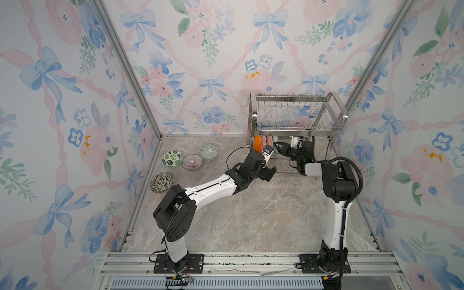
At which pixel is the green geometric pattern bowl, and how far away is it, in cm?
(207, 152), 111.8 cm
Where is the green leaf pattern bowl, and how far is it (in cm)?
(171, 159), 108.5 cm
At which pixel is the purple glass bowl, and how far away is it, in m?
(192, 162), 1.066 m
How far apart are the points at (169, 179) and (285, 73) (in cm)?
84.0
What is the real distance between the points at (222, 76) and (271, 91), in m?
0.284
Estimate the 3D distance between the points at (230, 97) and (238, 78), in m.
0.122
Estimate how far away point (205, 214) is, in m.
0.892
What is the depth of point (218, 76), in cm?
96.0
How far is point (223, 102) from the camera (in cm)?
107.2
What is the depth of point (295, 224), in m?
0.863
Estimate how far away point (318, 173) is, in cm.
73.2
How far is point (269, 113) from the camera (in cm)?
114.0
